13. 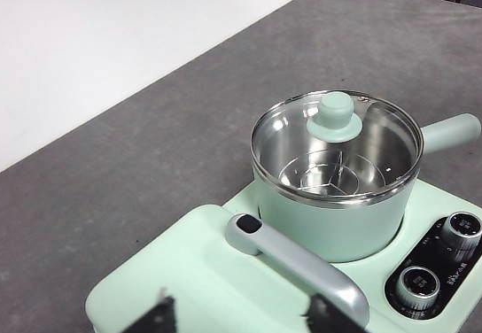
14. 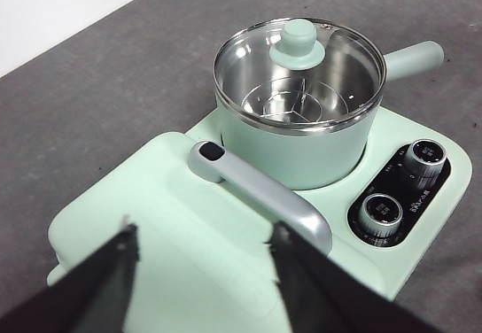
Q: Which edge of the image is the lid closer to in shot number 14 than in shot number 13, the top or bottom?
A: top
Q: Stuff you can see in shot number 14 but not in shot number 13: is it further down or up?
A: down
